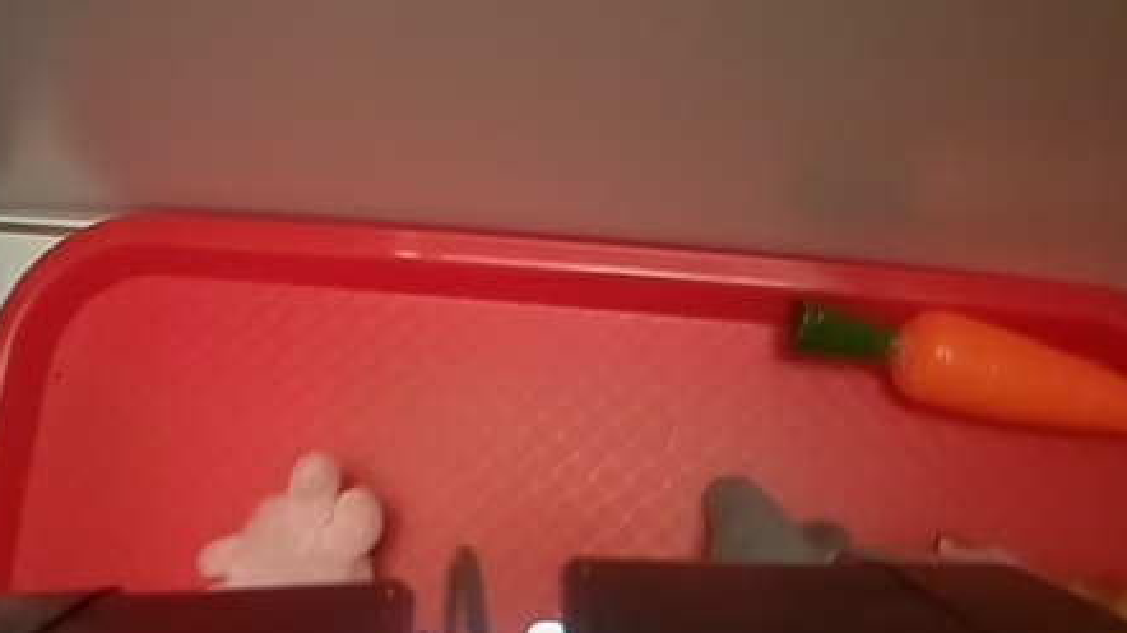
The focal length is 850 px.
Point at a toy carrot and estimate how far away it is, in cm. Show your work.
Location: (959, 363)
Edge pixels: (987, 421), (1007, 334)
Span in pixels = √((1007 - 987)² + (421 - 334)²) = 89 px
True span ≈ 2.6 cm
Distance from the camera = focal length × true span / span in pixels = 850 × 2.6 / 89 = 24.8 cm
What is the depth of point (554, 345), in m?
0.274
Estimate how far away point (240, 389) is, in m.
0.284
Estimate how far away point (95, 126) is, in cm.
24.5
